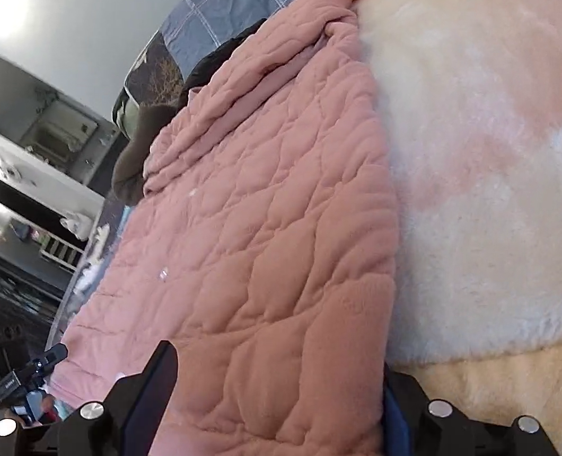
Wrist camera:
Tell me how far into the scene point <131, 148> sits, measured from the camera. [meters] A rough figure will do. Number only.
0.65

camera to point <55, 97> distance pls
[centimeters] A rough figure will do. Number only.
307

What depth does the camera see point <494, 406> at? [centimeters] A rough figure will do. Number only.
7

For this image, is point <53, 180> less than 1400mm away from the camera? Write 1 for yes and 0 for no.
0

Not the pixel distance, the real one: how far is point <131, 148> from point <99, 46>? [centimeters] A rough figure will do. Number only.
134

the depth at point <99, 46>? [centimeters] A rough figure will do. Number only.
142

